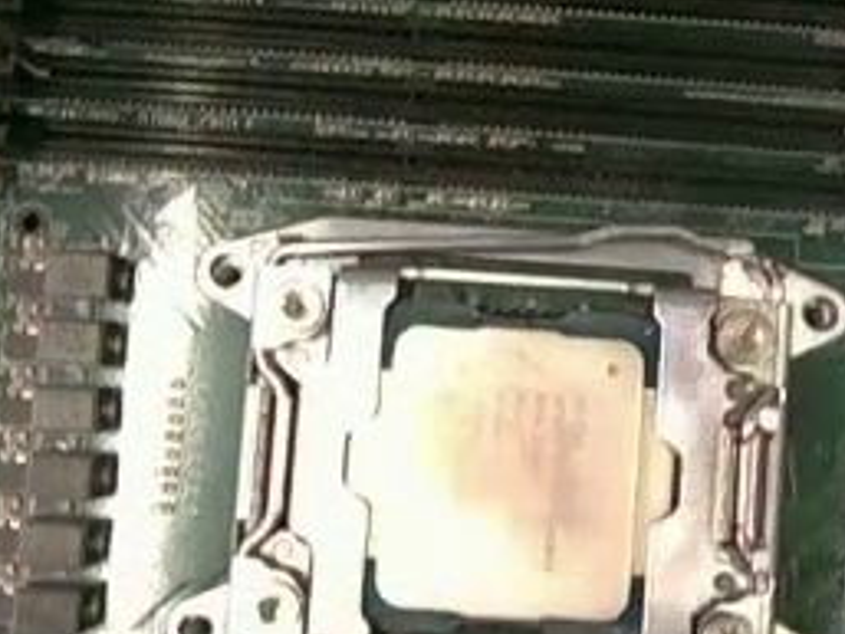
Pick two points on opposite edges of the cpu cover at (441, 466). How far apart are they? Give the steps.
Actual span ~ 8.2 cm
Edge pixels: (244, 456), (779, 485)
Apparent span = sqrt((779 - 244)**2 + (485 - 456)**2) = 536 px
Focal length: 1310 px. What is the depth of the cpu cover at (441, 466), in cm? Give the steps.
Depth = focal length * actual span / apparent span = 1310 * 8.2 / 536 = 20.0 cm
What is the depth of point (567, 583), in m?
0.196
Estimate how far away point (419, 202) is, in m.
0.208
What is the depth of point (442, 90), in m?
0.206
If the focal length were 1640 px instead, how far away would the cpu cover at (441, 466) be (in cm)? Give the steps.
Depth = focal length * actual span / apparent span = 1640 * 8.2 / 536 = 25.1 cm
